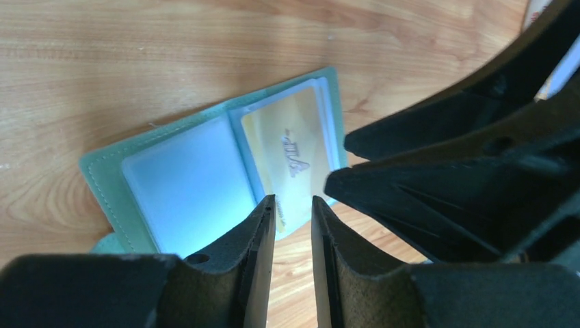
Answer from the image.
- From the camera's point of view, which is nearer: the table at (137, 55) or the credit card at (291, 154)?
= table
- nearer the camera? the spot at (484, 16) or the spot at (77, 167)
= spot at (77, 167)
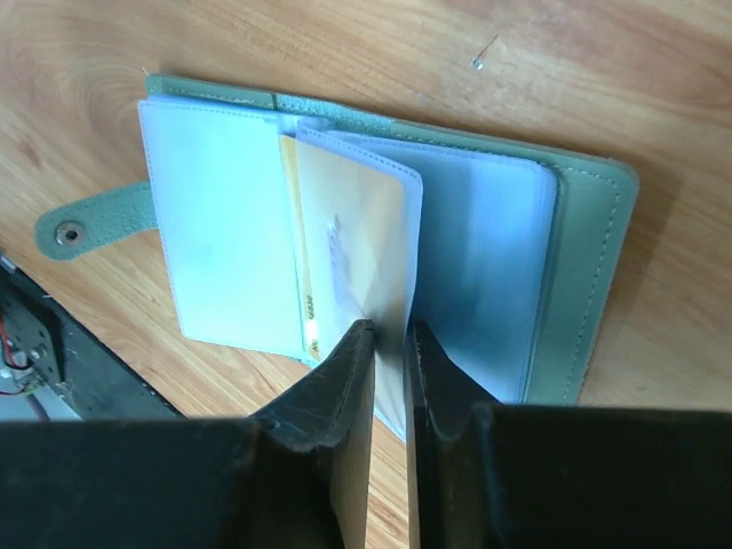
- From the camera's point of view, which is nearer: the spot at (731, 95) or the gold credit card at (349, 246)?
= spot at (731, 95)
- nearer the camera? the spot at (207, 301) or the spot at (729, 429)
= spot at (729, 429)
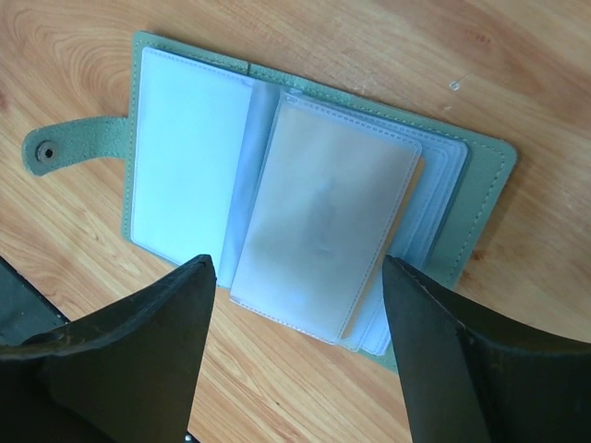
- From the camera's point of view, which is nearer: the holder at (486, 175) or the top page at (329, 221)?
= holder
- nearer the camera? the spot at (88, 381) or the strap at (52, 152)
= spot at (88, 381)
